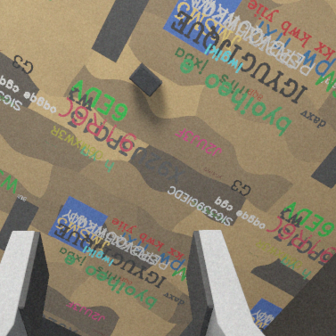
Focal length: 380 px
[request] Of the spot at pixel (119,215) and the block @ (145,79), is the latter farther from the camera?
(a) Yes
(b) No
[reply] b
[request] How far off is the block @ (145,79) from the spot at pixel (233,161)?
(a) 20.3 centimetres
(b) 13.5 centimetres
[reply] b
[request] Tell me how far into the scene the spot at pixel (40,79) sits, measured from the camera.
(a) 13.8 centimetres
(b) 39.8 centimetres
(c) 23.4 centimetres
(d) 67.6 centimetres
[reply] b
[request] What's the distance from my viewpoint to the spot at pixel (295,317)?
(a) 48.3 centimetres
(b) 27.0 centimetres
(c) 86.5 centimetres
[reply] a
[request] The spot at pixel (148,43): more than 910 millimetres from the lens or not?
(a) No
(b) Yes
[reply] a
